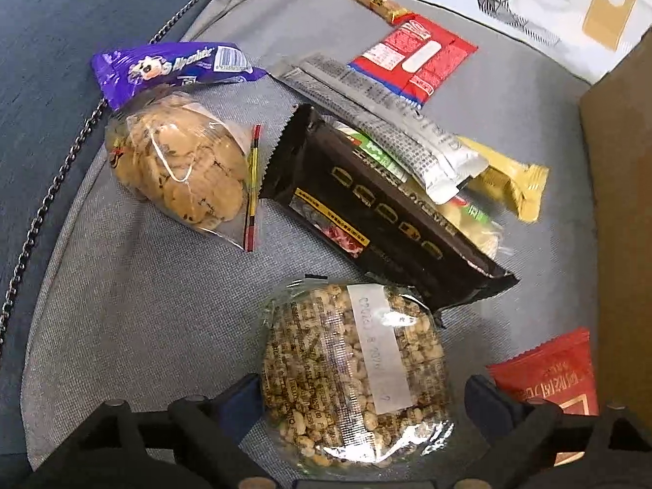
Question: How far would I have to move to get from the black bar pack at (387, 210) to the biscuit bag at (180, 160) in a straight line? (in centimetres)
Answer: 9.7 centimetres

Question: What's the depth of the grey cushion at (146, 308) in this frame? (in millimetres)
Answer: 154 millimetres

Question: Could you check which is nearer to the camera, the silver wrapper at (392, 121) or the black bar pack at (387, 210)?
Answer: the black bar pack

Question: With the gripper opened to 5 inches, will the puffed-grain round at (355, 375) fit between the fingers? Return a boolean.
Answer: true

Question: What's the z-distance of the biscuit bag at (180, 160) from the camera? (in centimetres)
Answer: 14.4 centimetres

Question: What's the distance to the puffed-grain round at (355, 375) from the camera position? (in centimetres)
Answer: 13.0 centimetres

